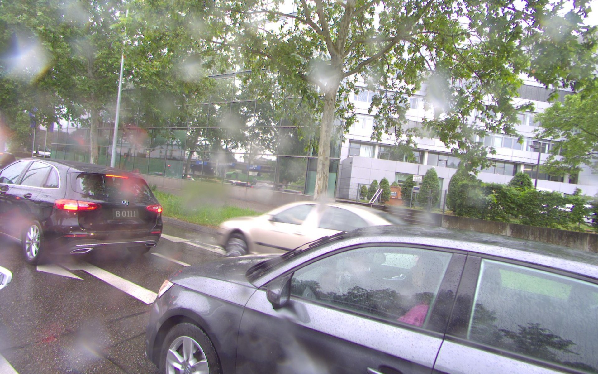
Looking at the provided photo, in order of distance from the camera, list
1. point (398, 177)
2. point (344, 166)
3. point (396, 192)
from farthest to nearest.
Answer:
point (344, 166) → point (398, 177) → point (396, 192)

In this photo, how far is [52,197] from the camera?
437 cm

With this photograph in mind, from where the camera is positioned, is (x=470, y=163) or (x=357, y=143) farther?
(x=357, y=143)

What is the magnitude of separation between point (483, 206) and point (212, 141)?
3092 centimetres

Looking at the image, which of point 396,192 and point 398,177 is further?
point 398,177

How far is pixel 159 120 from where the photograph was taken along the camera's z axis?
16.5 metres

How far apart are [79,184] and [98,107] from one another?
15.9 meters

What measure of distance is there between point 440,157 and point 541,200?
33942 millimetres

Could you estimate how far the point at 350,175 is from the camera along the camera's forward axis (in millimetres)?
37837

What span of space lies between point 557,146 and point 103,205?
3156cm

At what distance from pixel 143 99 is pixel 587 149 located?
3083 centimetres

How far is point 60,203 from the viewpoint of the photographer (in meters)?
4.35

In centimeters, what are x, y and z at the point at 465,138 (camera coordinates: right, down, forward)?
(458, -151, 851)

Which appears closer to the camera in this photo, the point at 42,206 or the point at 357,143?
the point at 42,206

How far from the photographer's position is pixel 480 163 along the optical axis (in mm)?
8534

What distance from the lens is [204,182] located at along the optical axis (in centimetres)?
2581

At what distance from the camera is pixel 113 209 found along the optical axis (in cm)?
471

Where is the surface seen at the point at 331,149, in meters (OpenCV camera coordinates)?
(1.00, -1.40, 9.79)

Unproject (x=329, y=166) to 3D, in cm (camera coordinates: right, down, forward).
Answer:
(96, -91, 999)

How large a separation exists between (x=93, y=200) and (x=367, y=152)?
43416 millimetres

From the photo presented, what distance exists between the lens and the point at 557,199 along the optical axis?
46.1ft

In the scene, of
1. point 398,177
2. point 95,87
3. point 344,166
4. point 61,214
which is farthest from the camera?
point 344,166

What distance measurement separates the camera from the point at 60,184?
4.55 meters
